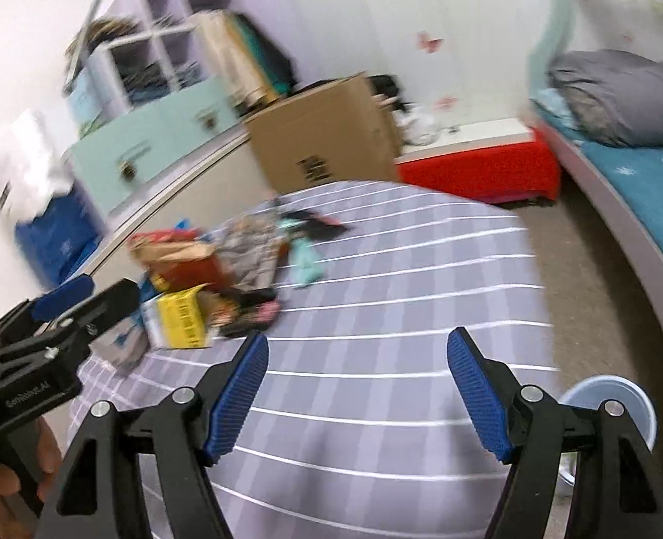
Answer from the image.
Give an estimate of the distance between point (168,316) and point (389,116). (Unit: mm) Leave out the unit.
1318
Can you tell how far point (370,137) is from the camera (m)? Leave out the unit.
1.035
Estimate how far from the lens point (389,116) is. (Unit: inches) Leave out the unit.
50.6
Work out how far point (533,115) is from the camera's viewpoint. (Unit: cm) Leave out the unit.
125.7
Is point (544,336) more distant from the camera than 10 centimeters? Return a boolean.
True
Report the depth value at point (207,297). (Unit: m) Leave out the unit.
0.298
